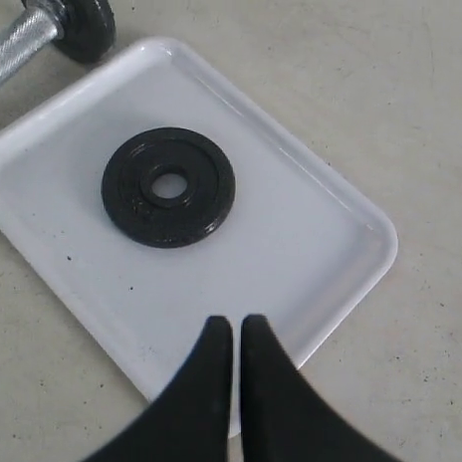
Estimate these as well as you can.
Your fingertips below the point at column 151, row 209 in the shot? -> Yes.
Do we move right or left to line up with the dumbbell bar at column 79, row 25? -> Easy: left.
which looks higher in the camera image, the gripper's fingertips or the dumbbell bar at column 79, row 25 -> In the camera image, the dumbbell bar at column 79, row 25 appears higher than the gripper's fingertips.
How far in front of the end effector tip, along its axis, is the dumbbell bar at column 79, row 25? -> About 0.281 m along the axis.
